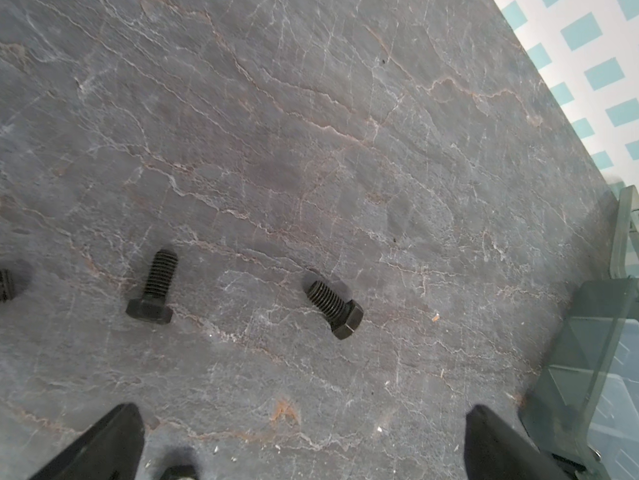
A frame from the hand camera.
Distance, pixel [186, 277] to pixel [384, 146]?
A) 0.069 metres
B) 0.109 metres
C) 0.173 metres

C) 0.173 metres

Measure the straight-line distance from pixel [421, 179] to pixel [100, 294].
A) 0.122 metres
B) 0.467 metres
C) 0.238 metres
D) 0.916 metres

C) 0.238 metres

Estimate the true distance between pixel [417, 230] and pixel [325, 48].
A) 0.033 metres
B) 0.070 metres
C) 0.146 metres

C) 0.146 metres

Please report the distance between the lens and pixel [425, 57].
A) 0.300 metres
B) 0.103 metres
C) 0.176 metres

A) 0.300 metres

